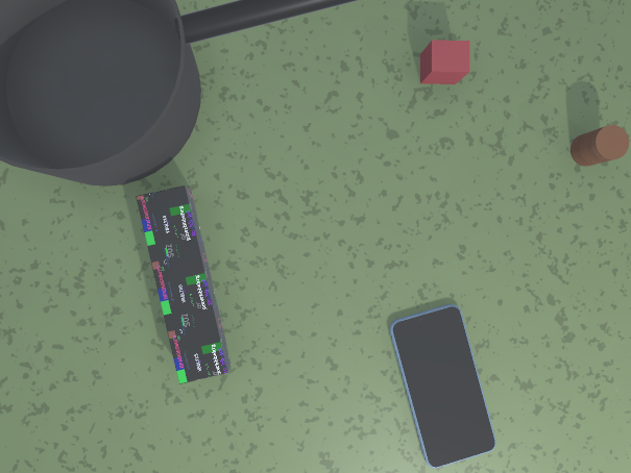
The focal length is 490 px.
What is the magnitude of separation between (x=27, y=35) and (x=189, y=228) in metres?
0.256

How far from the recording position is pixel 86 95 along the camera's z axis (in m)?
0.491

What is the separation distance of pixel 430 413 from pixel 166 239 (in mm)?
321

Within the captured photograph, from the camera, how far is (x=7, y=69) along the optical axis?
48.4 cm

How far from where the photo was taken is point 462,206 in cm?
53.0

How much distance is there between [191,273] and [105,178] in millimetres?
115

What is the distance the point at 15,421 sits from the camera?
0.484 metres

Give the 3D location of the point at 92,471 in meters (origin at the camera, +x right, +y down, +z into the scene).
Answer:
(-0.226, 0.238, 0.490)

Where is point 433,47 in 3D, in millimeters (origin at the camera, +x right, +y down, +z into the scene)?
(115, -185, 491)

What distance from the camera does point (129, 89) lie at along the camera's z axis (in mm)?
495

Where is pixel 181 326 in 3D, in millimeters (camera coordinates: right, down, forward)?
(-126, 85, 462)

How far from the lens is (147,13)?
0.498m

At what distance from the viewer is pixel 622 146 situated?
1.650 ft

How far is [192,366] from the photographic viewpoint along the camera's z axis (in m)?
0.462

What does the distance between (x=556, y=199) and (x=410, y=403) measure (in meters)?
0.268

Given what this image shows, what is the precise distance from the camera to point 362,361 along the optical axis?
0.518 meters
